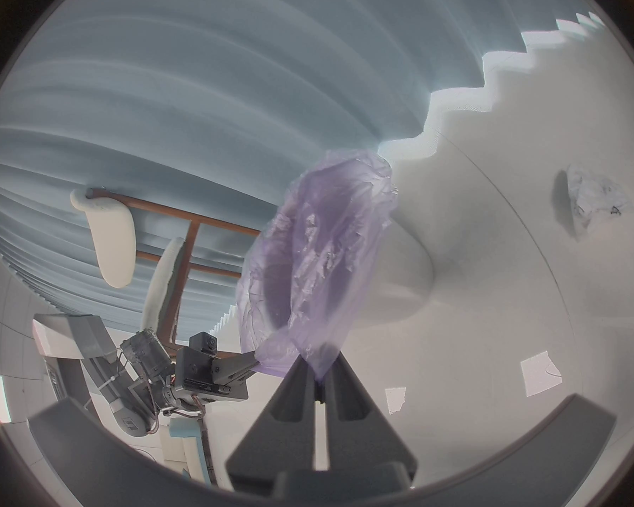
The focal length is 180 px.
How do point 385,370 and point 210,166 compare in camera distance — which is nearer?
point 385,370

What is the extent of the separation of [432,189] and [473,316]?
0.260 meters

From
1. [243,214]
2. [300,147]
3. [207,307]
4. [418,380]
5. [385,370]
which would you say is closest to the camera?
[418,380]

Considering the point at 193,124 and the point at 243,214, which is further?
the point at 243,214

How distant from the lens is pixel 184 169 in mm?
358

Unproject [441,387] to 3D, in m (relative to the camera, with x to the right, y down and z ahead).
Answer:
(0.208, 0.226, 0.225)

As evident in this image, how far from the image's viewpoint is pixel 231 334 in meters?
1.218

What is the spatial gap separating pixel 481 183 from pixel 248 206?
23.92 inches

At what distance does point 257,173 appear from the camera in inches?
17.64

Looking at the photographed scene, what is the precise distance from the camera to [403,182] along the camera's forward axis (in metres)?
0.400

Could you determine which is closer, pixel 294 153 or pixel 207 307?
pixel 294 153

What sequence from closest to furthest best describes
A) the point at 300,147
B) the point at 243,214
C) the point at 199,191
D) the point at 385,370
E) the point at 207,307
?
the point at 385,370 → the point at 300,147 → the point at 199,191 → the point at 243,214 → the point at 207,307

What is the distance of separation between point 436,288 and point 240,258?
740 millimetres

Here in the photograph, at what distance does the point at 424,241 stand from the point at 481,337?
0.204 meters

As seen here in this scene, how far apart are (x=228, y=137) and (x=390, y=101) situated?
36.7 cm

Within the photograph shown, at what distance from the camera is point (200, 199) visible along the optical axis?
1.557 ft

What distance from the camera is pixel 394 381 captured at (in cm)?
29.5

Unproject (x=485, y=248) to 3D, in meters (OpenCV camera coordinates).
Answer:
(0.279, -0.010, 0.235)

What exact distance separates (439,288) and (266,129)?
45.6cm

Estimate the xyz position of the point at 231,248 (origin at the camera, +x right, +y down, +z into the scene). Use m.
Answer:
(-0.354, -0.021, 0.719)

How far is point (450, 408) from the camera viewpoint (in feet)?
0.646

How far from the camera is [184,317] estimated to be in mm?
1259

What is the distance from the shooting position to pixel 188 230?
0.496 metres
